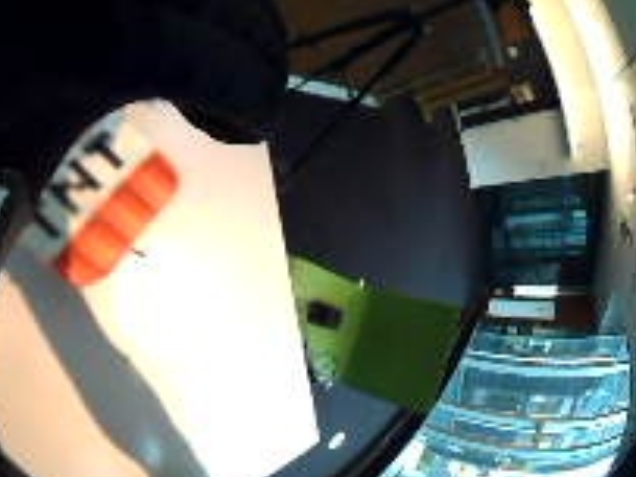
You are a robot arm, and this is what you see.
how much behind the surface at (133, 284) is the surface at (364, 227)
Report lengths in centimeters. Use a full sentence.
The depth gap between the surface at (133, 284) and the farther surface at (364, 227) is 169 centimeters.
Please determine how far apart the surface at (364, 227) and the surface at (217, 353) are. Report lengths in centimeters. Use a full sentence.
Going straight from the surface at (364, 227) to the surface at (217, 353) covers 171 centimeters.
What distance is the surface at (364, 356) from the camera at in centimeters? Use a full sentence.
As far as I can tell, the surface at (364, 356) is 87 centimeters from the camera.
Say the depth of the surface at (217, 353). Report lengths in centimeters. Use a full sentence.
Relative to the camera, the surface at (217, 353) sits at a depth of 25 centimeters.
